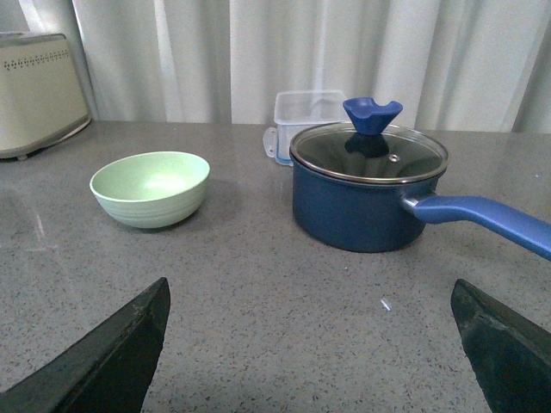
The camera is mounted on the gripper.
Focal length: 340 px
How much further along its pointing direction must the tool tip go to reach the level of the green bowl at (x=151, y=189)? Answer in inches. Number only.

13.3

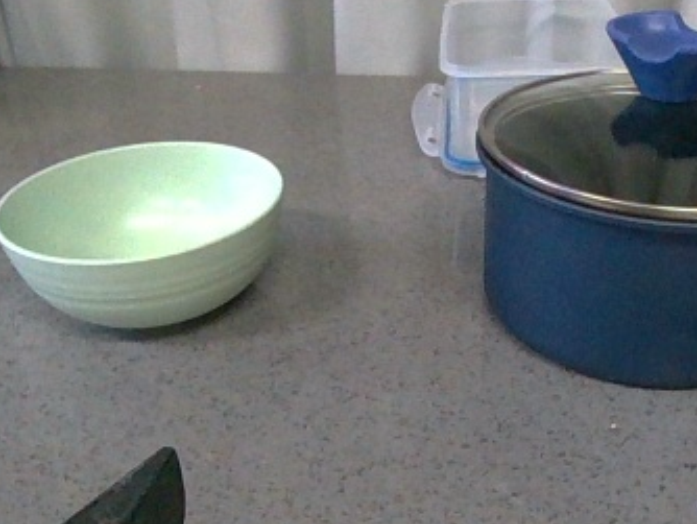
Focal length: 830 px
How much further along its pointing direction must the tool tip go to reach the level of the green bowl at (x=140, y=234)? Answer in inches. Number only.

13.2

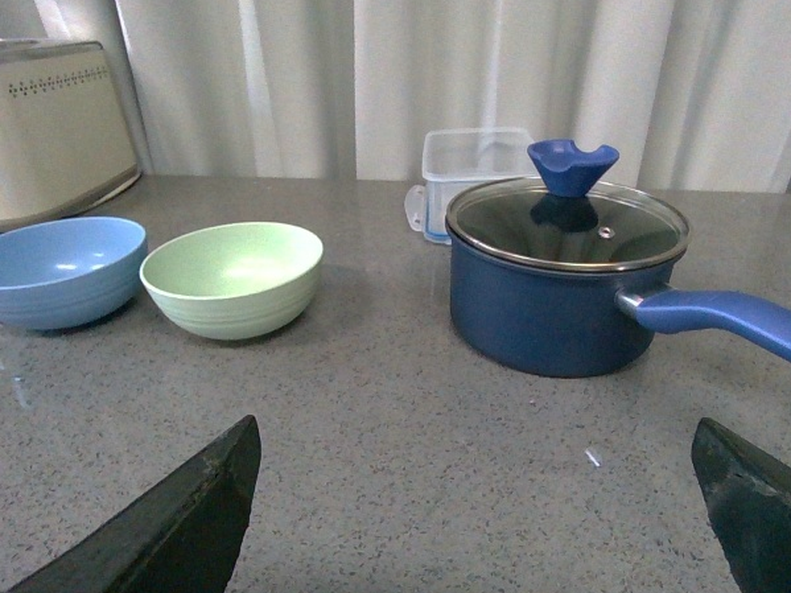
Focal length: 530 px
How much further along its pointing direction must the tool tip go to reach the level of the green bowl at (x=233, y=280)? Answer in inches. Number only.

13.3

